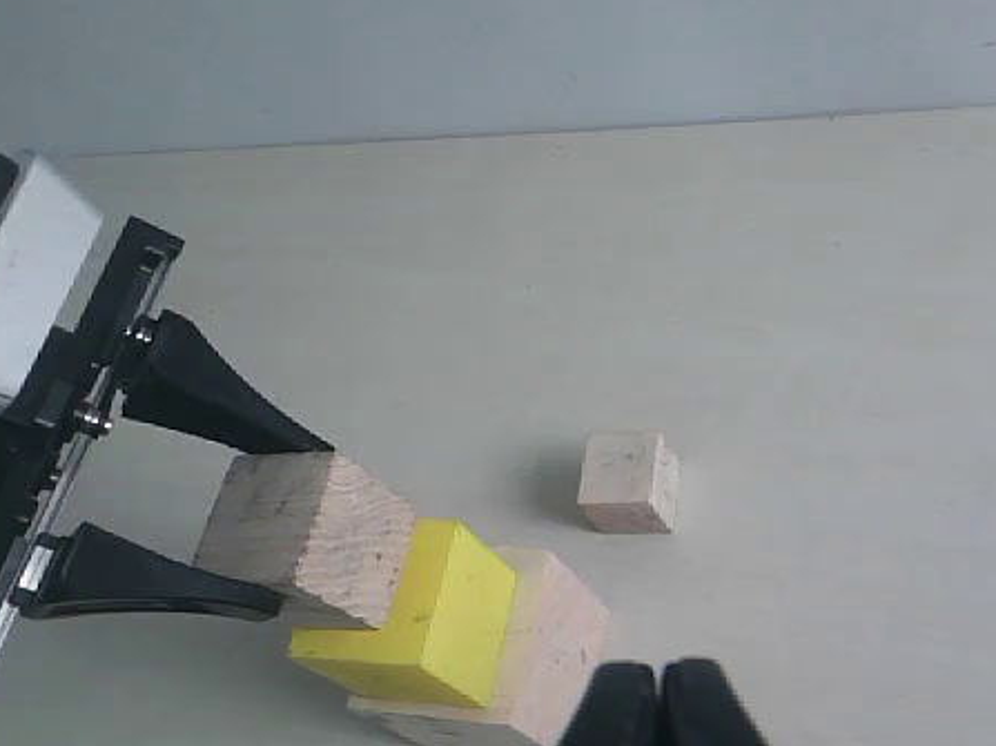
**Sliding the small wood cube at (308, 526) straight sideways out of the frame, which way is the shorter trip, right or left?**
left

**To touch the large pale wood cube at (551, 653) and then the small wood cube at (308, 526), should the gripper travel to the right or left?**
left

